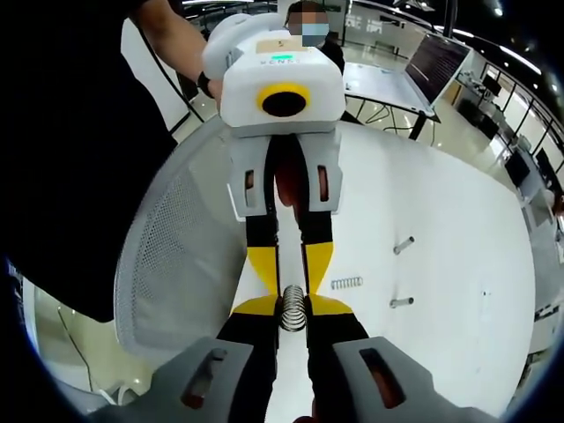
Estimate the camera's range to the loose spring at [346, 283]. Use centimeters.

Roughly 29.1 cm.

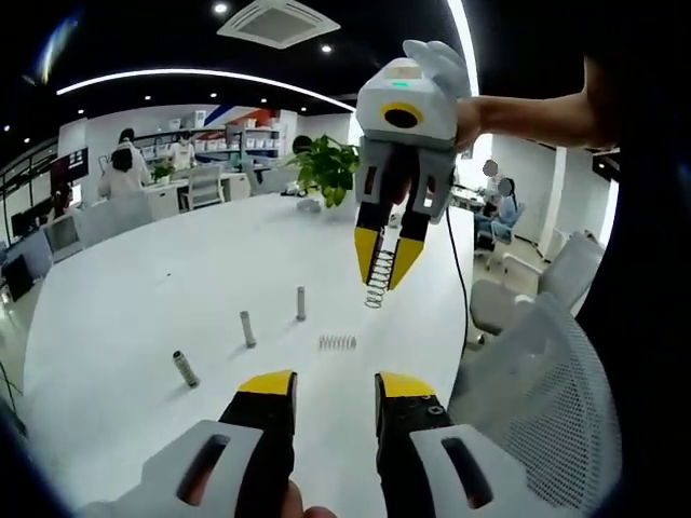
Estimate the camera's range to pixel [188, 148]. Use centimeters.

Roughly 318.4 cm.

